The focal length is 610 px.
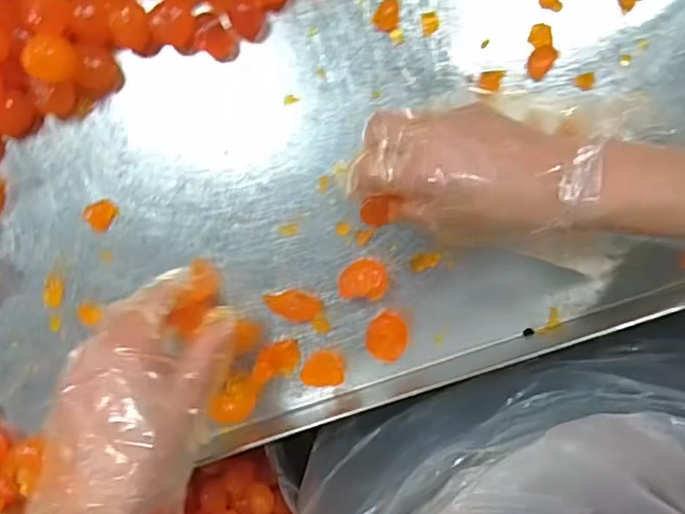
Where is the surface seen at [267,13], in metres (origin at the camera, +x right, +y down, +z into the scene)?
(-0.048, -0.157, 0.391)

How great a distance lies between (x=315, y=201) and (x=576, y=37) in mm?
193

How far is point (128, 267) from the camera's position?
0.41m

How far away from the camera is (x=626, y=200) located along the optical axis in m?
0.28

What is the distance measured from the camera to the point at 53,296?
0.42 meters

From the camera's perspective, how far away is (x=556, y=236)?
0.992 ft

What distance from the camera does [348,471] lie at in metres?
0.38

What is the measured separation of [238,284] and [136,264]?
0.07 meters

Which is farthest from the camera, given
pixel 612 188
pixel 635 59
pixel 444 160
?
pixel 635 59

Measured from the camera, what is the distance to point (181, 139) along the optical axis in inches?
16.10

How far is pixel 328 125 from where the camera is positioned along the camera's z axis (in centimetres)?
39.7

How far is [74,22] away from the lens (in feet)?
1.24

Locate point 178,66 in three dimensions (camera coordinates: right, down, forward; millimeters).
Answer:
(-110, -128, 405)

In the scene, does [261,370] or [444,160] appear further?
[261,370]

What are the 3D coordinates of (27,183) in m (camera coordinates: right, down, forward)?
(-0.217, -0.051, 0.417)

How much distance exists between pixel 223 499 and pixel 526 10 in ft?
1.64

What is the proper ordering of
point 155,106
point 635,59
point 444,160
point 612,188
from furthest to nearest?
point 155,106 → point 635,59 → point 444,160 → point 612,188

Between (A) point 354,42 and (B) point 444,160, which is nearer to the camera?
(B) point 444,160

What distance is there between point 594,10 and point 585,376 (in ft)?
0.74

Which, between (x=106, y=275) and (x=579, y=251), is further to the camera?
(x=106, y=275)

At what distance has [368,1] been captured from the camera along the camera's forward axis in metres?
0.39

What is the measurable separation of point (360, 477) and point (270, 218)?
17.4 cm

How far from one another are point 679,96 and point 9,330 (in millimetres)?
470
